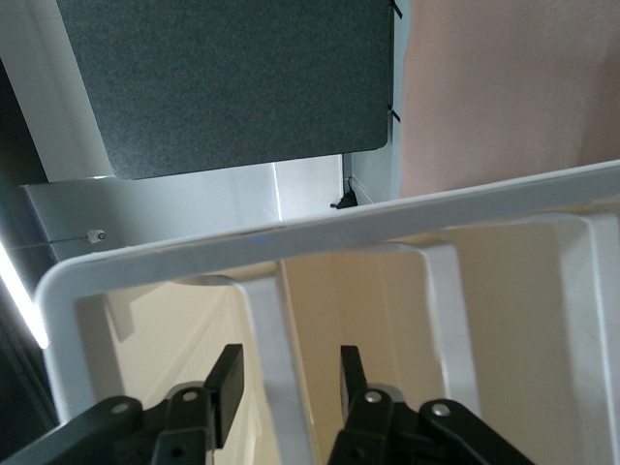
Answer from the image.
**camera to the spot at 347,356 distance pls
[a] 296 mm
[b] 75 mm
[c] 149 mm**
c

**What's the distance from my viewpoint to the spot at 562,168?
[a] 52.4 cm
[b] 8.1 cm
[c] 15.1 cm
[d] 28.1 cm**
d

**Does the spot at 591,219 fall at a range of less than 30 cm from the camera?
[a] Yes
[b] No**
a

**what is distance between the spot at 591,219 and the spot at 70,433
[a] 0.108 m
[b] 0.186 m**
b

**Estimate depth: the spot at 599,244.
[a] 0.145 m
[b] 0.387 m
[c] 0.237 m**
a

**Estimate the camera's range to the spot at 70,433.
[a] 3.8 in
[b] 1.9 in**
a

